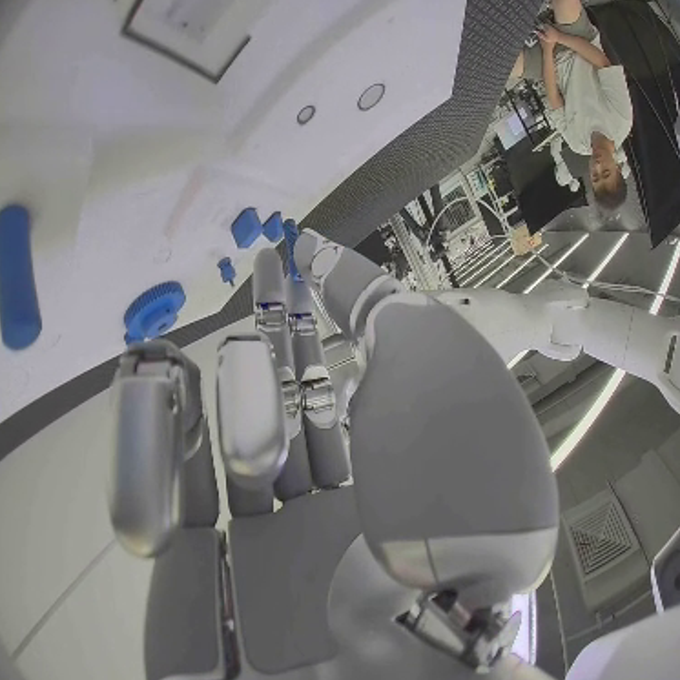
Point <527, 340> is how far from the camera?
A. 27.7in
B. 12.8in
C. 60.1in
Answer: B
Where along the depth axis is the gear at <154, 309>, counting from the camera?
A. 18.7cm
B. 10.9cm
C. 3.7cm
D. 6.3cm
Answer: A
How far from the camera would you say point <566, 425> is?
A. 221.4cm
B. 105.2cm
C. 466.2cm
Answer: A
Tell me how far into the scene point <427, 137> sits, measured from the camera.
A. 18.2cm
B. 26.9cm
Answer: B
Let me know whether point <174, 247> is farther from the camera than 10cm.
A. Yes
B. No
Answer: A
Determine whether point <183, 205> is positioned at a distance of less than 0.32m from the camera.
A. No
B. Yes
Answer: B
